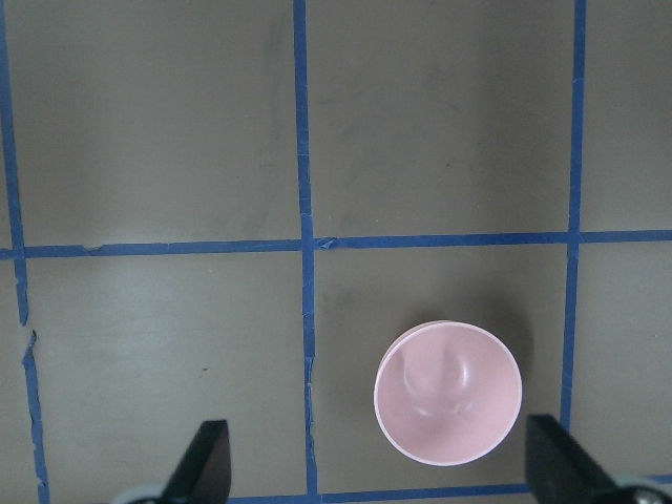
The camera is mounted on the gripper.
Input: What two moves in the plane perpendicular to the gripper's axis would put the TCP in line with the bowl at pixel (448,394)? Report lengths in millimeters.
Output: right by 85 and down by 97
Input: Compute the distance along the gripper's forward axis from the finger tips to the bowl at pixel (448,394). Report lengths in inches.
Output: 10.6
